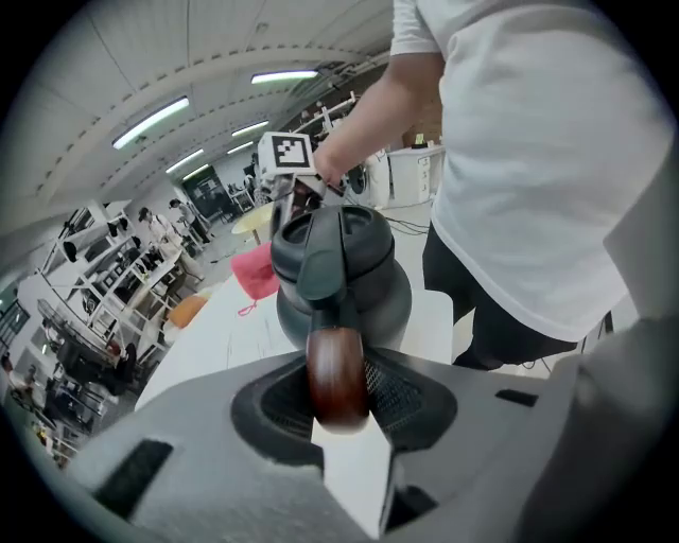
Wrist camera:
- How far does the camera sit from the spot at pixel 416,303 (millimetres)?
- Roughly 280 millimetres
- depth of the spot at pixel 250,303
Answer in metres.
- Roughly 0.411 metres
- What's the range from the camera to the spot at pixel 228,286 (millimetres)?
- Roughly 508 millimetres
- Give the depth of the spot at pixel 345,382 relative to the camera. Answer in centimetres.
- Roughly 7.3 centimetres
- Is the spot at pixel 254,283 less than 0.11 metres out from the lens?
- No
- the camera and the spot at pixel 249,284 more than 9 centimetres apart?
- Yes
